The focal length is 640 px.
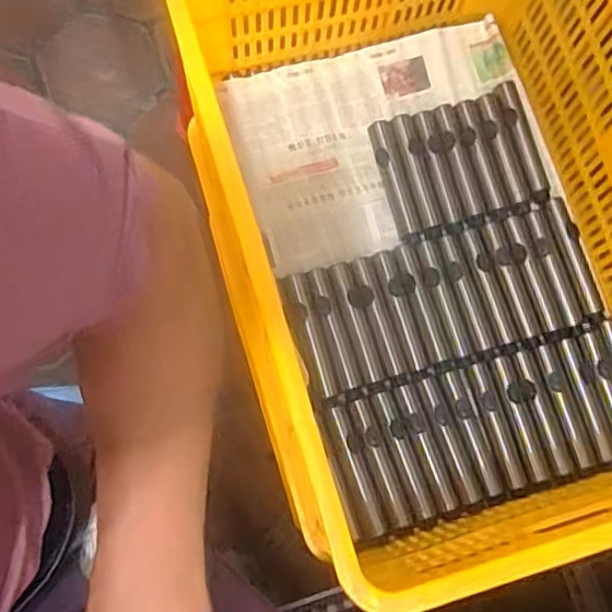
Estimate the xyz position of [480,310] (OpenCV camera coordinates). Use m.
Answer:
(0.195, 0.008, 0.720)

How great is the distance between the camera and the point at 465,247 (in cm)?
73.6

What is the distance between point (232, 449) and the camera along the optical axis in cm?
103.8

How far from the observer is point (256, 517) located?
997mm

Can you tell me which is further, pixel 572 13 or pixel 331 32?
pixel 331 32

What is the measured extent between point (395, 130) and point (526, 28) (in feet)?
0.646

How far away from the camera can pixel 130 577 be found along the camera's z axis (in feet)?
0.979

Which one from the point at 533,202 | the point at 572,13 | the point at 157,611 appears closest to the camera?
the point at 157,611

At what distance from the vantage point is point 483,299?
28.46 inches

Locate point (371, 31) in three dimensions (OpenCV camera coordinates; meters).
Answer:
(0.078, -0.324, 0.794)

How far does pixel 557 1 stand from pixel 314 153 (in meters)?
0.298

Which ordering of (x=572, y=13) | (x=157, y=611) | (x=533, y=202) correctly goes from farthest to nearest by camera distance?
(x=533, y=202), (x=572, y=13), (x=157, y=611)

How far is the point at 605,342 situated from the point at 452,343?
173 mm

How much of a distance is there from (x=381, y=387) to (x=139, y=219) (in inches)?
17.59

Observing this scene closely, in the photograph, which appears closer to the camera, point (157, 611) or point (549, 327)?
point (157, 611)

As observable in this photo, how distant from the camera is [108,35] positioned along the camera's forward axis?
124.7 centimetres

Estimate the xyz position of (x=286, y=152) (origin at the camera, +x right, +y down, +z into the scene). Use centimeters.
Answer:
(-2.2, -17.7, 77.0)

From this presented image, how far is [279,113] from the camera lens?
2.541 ft

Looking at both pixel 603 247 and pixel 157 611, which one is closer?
pixel 157 611

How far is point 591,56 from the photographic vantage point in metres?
0.671

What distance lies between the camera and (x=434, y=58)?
804 mm

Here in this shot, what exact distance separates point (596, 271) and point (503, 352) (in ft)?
0.483

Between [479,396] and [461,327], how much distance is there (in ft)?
0.259
